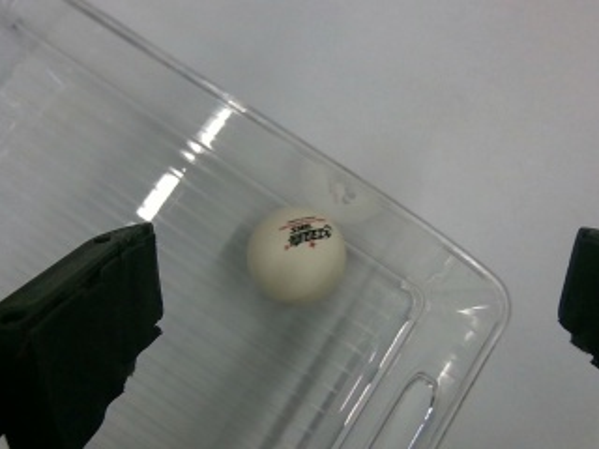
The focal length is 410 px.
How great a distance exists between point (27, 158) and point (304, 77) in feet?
0.446

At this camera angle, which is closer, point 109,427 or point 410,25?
point 109,427

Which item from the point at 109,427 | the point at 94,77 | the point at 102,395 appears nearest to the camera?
the point at 102,395

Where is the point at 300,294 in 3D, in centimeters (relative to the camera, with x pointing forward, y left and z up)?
(15.3, -0.1, -2.6)

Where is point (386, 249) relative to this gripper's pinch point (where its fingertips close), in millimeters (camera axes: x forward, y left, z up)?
(82, -26, -5)

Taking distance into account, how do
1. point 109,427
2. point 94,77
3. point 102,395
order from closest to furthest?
point 102,395, point 109,427, point 94,77

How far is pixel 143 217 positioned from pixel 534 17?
0.230 meters

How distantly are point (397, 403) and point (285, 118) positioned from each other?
0.146m

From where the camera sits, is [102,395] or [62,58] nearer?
[102,395]

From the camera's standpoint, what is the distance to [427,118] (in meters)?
0.204

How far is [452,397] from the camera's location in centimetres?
18.7

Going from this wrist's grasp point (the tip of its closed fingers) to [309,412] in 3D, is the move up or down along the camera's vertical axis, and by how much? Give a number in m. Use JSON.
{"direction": "down", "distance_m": 0.078}

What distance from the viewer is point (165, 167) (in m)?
0.196

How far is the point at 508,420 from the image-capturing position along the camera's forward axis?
186 millimetres

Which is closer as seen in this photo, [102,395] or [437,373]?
[102,395]

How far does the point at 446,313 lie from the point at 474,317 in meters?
0.014

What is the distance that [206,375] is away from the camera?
0.604 ft

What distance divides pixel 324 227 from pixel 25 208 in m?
0.140

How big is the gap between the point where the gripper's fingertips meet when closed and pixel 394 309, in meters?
0.089

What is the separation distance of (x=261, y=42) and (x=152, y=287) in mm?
159

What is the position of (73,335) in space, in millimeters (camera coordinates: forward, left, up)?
(66, 36, -18)

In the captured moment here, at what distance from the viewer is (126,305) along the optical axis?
7.9 centimetres

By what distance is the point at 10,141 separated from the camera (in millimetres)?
195

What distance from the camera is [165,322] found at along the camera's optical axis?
0.612 feet

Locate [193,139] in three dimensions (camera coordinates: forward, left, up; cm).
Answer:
(19.8, 5.0, 4.1)

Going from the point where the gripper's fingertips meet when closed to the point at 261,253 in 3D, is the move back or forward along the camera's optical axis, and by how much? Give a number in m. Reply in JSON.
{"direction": "forward", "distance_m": 0.039}

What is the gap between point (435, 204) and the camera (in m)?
0.198
